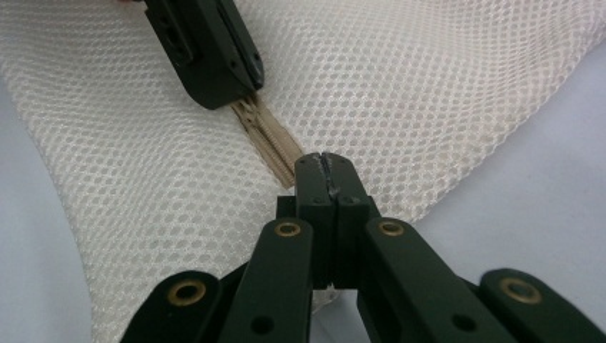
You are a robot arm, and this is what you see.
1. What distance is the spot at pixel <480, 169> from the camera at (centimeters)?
~10.1 centimeters
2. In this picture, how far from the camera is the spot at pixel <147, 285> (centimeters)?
~8.2 centimeters
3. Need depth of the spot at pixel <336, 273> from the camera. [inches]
~3.1 inches
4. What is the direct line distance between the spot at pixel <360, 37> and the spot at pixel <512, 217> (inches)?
~3.4 inches
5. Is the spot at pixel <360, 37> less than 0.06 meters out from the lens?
nope
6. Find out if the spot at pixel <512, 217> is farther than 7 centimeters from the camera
yep
